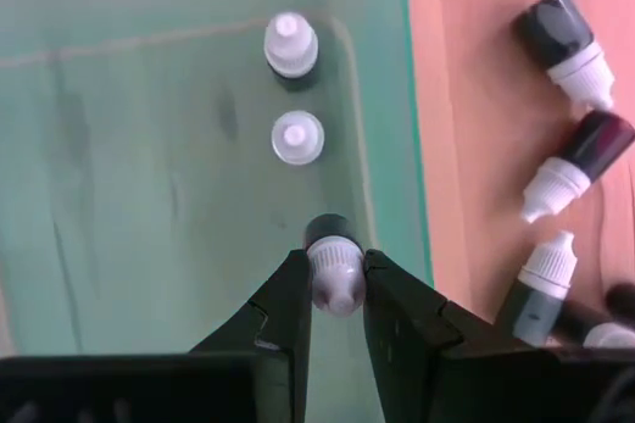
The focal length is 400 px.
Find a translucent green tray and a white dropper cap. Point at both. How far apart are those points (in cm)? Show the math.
Translucent green tray: at (151, 209), depth: about 17.1 cm
White dropper cap: at (289, 37), depth: about 12.1 cm
Offset in the image plane: about 8.1 cm
Depth offset = 17.1 - 12.1 = 5.0 cm
Total distance = sqrt(offset in the image plane^2 + depth offset^2) = sqrt(8.1^2 + 5.0^2) = 9.5 cm
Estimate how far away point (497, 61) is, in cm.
15.9
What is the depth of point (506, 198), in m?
0.163
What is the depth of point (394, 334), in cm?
7.9
